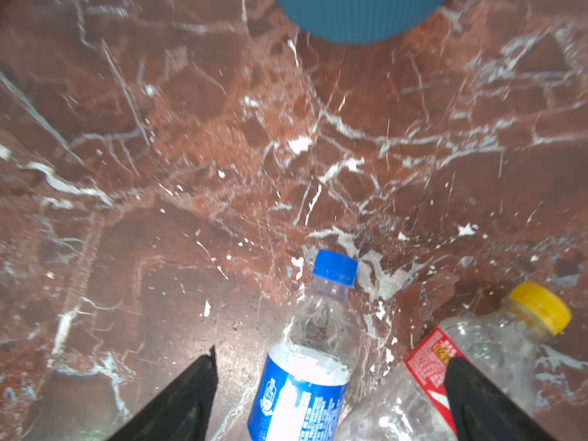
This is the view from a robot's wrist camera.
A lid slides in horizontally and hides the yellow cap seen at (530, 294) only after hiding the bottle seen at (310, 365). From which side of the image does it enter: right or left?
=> left
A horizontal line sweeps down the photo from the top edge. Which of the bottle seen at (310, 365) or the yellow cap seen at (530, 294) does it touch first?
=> the yellow cap
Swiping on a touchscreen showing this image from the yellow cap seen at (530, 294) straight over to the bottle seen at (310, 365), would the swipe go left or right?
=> left
